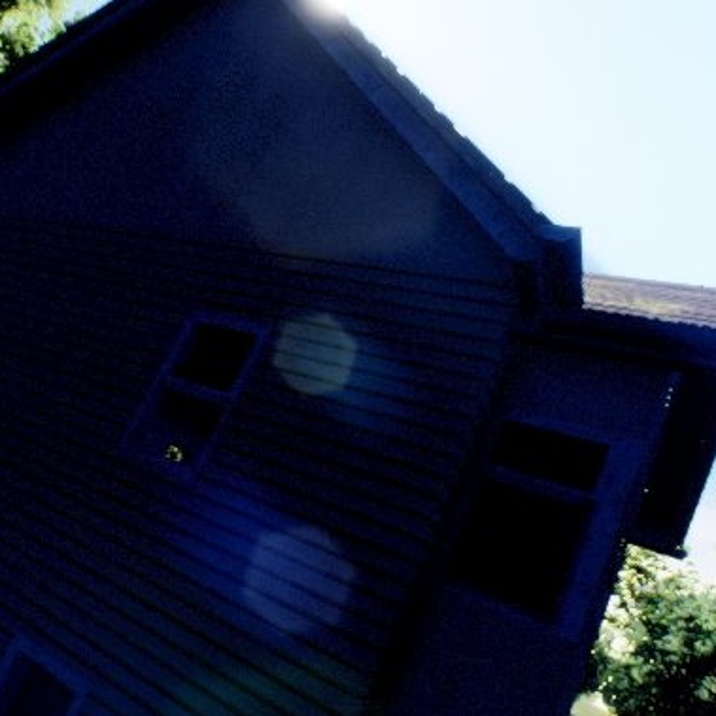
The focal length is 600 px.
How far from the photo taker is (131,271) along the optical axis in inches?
272

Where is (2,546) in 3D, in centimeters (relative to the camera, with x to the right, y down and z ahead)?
(-352, 186, 552)

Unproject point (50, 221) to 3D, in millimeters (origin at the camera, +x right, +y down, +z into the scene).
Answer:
(-4049, -1757, 7989)

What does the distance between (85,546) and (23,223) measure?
5.05 meters

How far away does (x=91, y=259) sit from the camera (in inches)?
286

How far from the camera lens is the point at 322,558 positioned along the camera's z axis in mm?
4426

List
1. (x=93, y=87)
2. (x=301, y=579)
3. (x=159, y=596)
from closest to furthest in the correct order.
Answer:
(x=301, y=579)
(x=159, y=596)
(x=93, y=87)

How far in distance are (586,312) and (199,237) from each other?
416 cm

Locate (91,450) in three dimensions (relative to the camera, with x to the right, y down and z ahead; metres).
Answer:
(-2.65, 0.92, 5.76)

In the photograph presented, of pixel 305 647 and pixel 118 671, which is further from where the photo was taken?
pixel 118 671

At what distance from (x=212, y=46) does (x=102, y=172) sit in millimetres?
2224

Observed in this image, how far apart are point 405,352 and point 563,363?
132 cm

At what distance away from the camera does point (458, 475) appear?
4.74 meters

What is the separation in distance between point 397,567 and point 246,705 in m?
1.50

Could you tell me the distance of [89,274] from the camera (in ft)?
23.4

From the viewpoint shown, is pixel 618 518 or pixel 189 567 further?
pixel 189 567

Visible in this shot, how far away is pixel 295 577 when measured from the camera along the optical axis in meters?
4.41

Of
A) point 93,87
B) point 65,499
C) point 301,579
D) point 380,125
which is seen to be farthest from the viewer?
point 93,87

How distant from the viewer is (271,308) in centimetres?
589

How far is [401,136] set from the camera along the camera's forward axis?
5678 mm

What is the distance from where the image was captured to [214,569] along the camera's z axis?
15.3 feet

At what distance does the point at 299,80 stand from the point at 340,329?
359cm

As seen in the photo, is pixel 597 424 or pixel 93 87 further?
pixel 93 87
